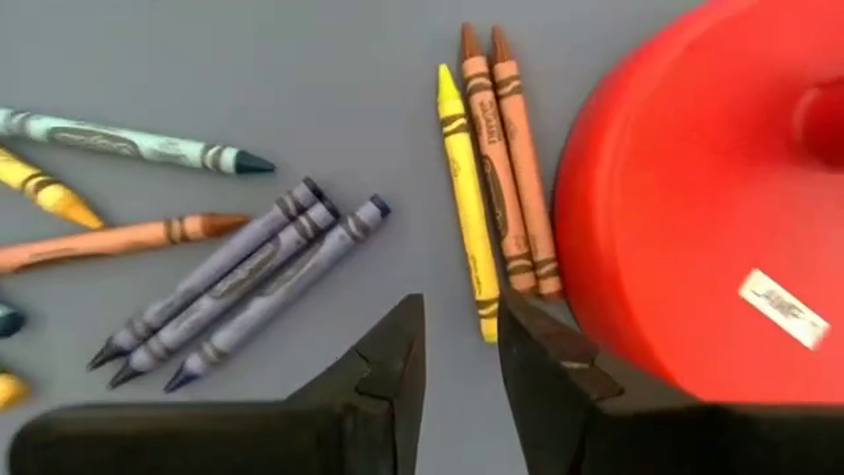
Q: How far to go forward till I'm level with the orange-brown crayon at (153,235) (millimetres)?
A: 30 millimetres.
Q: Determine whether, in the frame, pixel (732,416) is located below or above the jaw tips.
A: Pixel (732,416) appears below the jaw tips in the frame.
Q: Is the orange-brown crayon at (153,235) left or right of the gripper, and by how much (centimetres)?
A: 9.5 centimetres left or so.
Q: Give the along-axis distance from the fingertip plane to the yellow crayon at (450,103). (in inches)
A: Still 1.9 inches.
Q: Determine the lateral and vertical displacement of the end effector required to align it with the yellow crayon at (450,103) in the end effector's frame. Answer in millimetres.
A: To line the gripper up with the yellow crayon at (450,103) in its own frame, it should move 1 millimetre left and 48 millimetres up.
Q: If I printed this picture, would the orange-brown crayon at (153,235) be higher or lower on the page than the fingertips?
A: The orange-brown crayon at (153,235) is higher in the picture.
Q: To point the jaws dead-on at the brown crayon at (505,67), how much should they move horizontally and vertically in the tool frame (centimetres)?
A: In the gripper frame, pointing the fingers straight at the brown crayon at (505,67) calls for a shift of 1.7 centimetres right and 5.9 centimetres up.
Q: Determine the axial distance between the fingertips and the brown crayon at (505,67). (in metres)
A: I'd say 0.053 metres.
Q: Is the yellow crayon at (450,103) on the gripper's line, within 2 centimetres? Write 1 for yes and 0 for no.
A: 0
